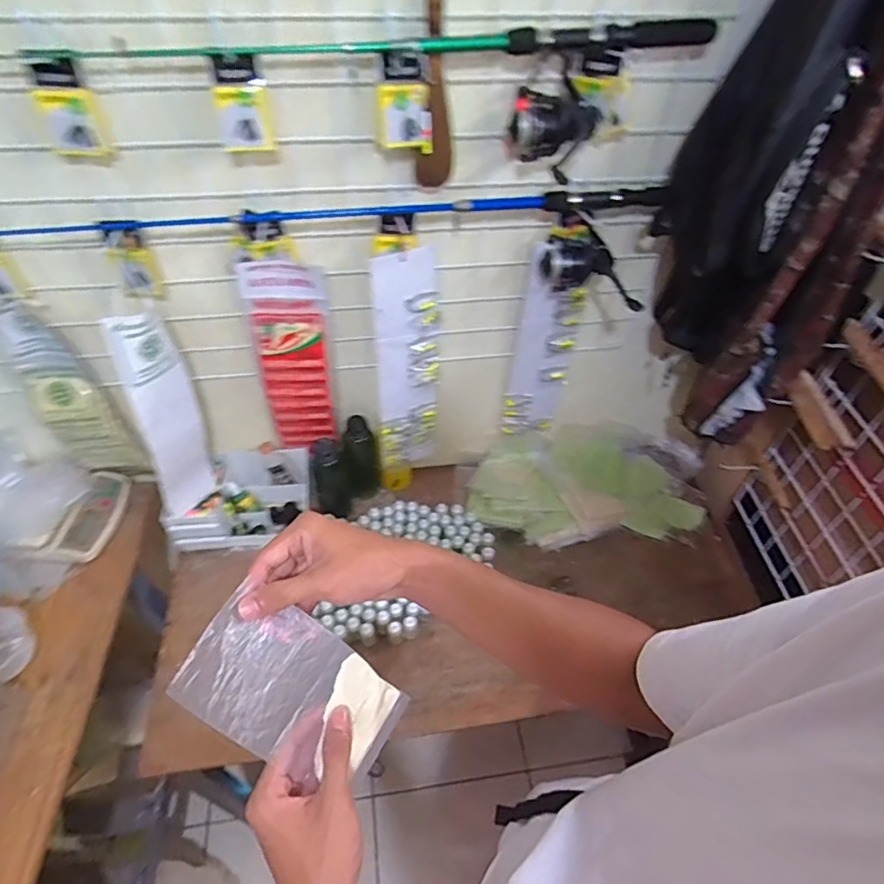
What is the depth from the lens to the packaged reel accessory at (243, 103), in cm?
60.3
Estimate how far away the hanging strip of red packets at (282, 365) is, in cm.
87.6
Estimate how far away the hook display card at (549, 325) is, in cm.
94.4
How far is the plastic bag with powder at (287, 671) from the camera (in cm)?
45.0
